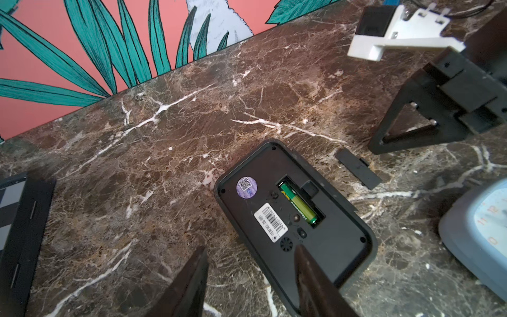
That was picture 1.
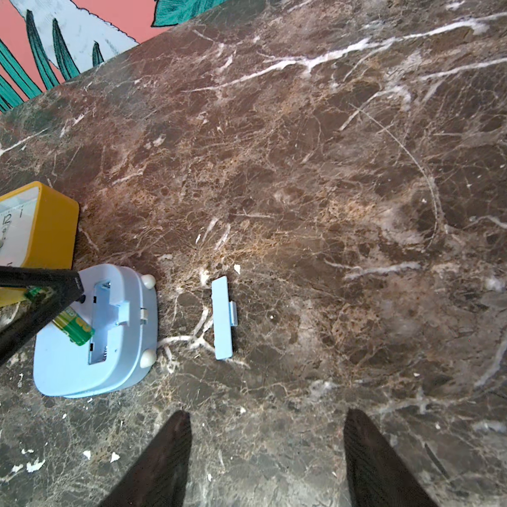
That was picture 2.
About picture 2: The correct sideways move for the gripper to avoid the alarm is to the right.
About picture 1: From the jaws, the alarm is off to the right as seen in the photo.
